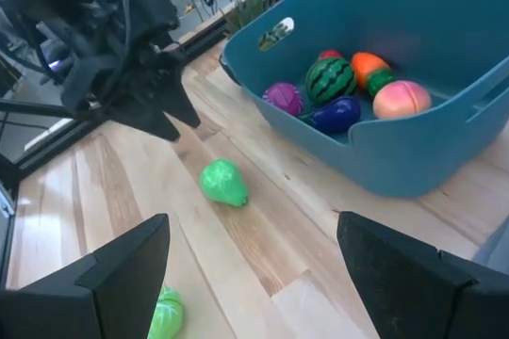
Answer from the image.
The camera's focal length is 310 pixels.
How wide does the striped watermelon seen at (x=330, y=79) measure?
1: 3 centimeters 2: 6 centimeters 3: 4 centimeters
2
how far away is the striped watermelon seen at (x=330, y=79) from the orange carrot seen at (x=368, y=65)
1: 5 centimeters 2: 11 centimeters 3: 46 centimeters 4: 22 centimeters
1
